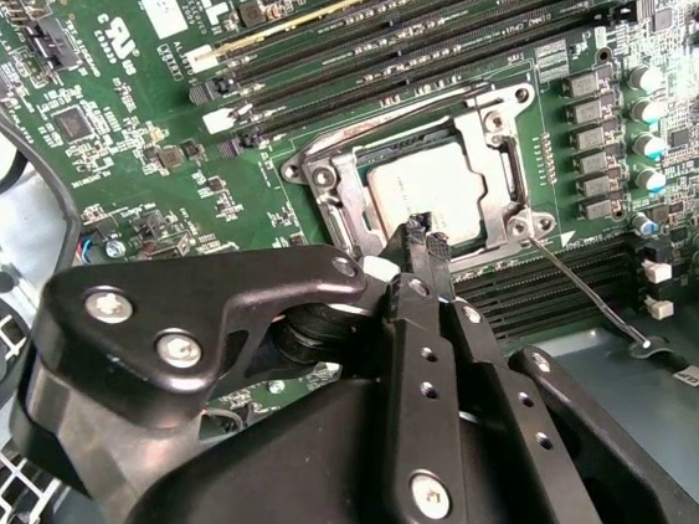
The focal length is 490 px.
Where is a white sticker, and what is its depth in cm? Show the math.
Position in the image: (162, 6)
Edges: (151, 21), (179, 8)
Span in pixels = sqrt((179 - 151)**2 + (21 - 8)**2) = 31 px
Actual span ~ 1.1 cm
Depth = focal length * actual span / span in pixels = 490 * 1.1 / 31 = 17.4 cm
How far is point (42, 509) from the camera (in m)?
0.229
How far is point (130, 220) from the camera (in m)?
0.209
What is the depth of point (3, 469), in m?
0.212
